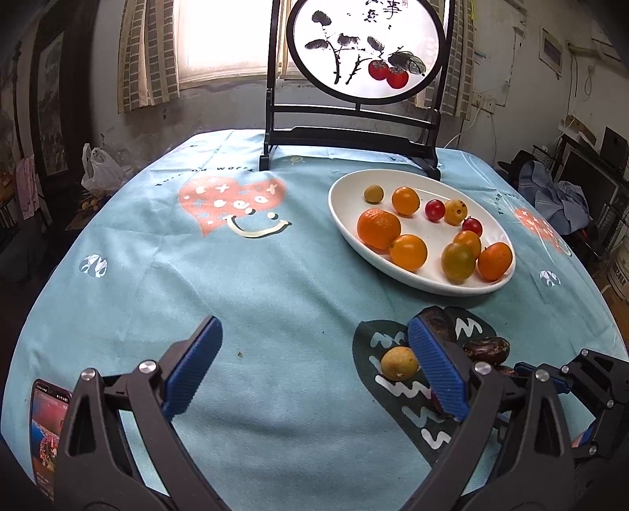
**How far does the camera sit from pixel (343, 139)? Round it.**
~45 centimetres

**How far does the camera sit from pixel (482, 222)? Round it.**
~30 centimetres

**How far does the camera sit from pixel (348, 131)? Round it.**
~44 centimetres

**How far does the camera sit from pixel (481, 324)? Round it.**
~19 centimetres

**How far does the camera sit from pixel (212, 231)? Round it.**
~26 centimetres

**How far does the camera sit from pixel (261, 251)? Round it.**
~25 centimetres

